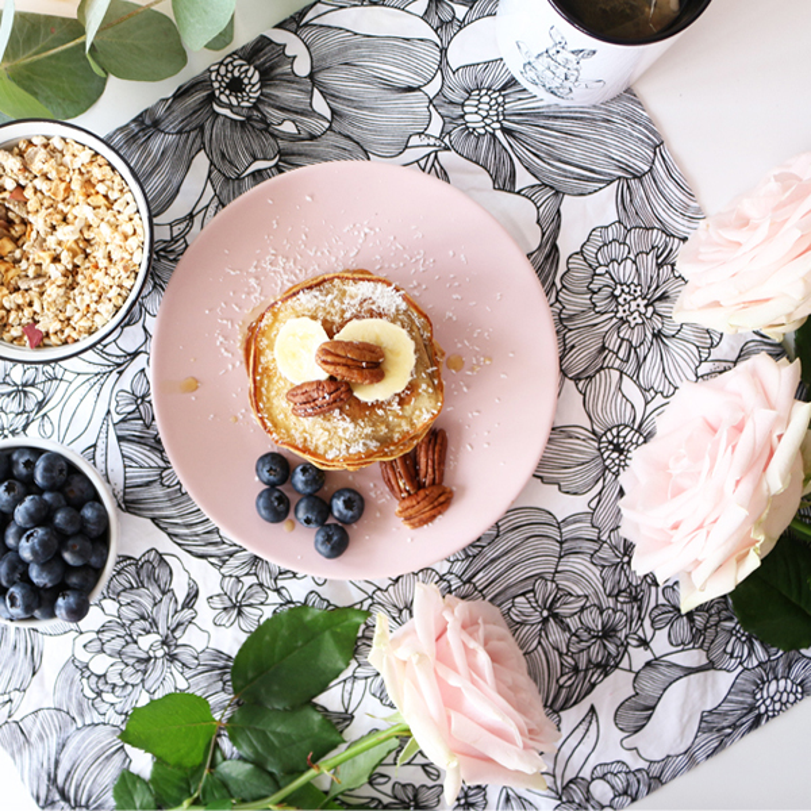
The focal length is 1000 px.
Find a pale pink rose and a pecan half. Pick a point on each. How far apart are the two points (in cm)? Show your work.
Pale pink rose: at (464, 691), depth ≈ 41.7 cm
Pecan half: at (352, 360), depth ≈ 42.1 cm
Difference in the image plane ≈ 14.7 cm
Depth difference = 42.1 − 41.7 = 0.4 cm
Distance = √(difference in the image plane² + depth difference²) = √(14.7² + 0.4²) = 14.7 cm
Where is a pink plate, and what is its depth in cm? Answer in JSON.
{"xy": [439, 283], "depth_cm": 47.0}
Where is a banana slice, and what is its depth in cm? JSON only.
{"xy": [391, 360], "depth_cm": 43.2}
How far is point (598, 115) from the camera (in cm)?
48.2
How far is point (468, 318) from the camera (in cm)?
46.9
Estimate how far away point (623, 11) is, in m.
0.429
